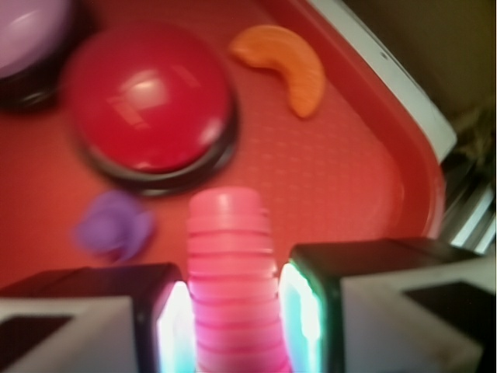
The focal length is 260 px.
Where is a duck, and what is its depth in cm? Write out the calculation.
Position in the image: (115, 225)
Edge pixels: (97, 255), (135, 199)
Size in pixels = sqrt((135 - 97)^2 + (255 - 199)^2) = 68 px
True size: about 3.0 cm
Distance from the camera = focal length * true size / size in pixels = 260 * 3.0 / 68 = 11.5 cm
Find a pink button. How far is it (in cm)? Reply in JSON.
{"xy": [27, 32], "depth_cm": 11.0}
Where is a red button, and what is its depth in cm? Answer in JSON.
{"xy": [148, 96], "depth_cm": 11.2}
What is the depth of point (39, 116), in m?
0.135
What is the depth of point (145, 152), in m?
0.112
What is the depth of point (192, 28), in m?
0.153
